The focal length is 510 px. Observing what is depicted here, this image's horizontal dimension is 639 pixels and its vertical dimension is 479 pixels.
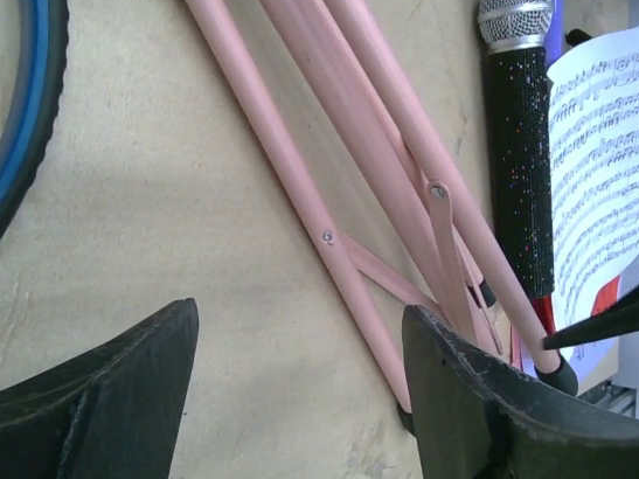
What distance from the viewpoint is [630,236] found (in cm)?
55.0

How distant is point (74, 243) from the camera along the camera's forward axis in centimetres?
17.3

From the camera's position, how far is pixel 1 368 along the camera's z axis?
0.523 ft

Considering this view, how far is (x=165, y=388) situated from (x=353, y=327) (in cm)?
17.3

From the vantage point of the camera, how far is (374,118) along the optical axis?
8.38 inches

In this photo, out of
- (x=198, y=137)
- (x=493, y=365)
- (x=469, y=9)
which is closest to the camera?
(x=493, y=365)

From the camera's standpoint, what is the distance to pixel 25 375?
0.538ft

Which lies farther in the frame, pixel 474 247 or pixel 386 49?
pixel 474 247

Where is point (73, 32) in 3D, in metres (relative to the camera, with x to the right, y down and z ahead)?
(-0.084, -0.071, 0.170)

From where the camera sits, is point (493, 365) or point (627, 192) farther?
point (627, 192)

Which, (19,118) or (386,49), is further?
(386,49)

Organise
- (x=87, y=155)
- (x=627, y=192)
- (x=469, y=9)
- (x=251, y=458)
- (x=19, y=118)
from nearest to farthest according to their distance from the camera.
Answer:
1. (x=19, y=118)
2. (x=87, y=155)
3. (x=251, y=458)
4. (x=469, y=9)
5. (x=627, y=192)

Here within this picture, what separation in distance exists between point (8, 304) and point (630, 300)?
0.211 metres

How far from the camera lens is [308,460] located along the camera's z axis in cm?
25.9

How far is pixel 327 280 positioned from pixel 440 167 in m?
0.089

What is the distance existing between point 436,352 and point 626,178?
0.491 metres

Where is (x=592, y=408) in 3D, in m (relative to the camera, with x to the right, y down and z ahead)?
(0.041, 0.025, 0.075)

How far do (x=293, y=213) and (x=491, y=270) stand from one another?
0.315 feet

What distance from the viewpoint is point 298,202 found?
23.6 centimetres

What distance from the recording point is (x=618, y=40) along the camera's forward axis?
15.94 inches

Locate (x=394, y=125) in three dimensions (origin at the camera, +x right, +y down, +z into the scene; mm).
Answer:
(32, -49, 216)

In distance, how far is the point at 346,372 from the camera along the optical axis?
277 millimetres

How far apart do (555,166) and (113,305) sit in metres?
0.371
